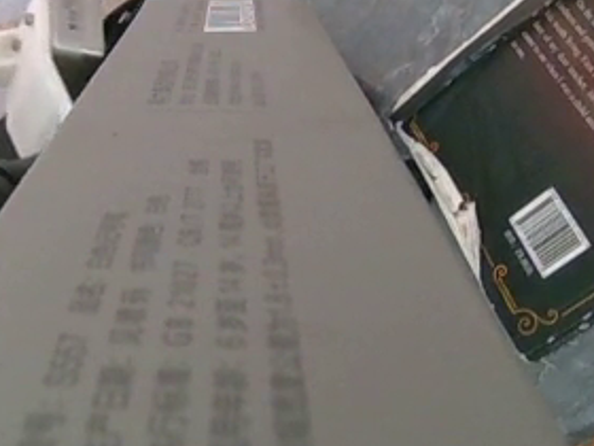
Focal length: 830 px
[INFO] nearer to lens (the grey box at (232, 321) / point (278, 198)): The grey box at (232, 321).
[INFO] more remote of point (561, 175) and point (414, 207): Point (561, 175).
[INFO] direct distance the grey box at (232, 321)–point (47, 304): 1.6 centimetres.
